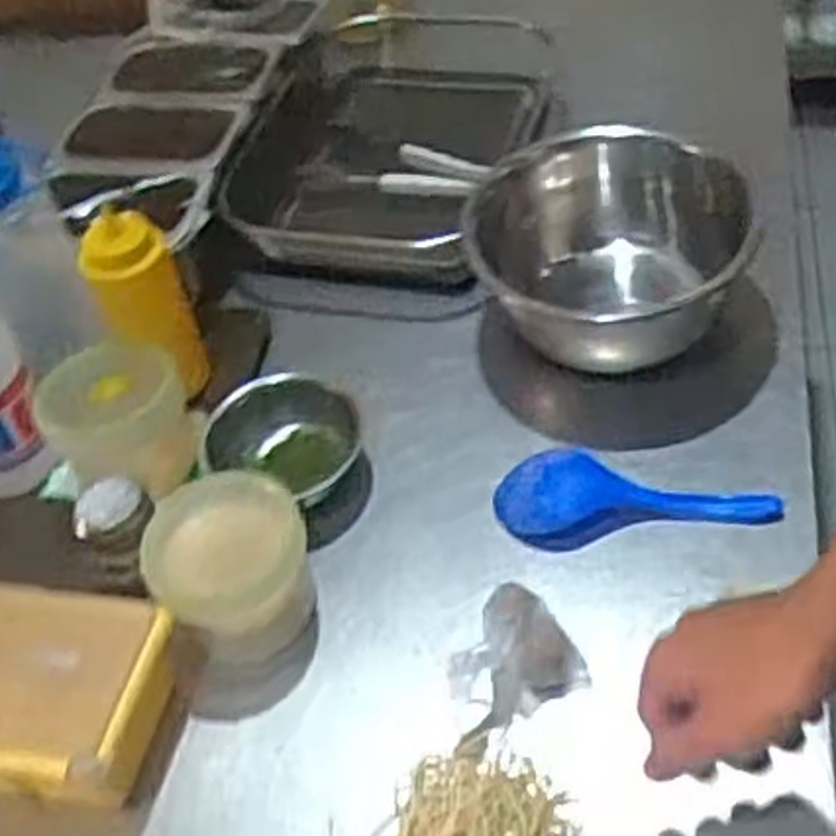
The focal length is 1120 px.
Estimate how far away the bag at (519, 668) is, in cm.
70.7
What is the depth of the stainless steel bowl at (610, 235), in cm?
93.7
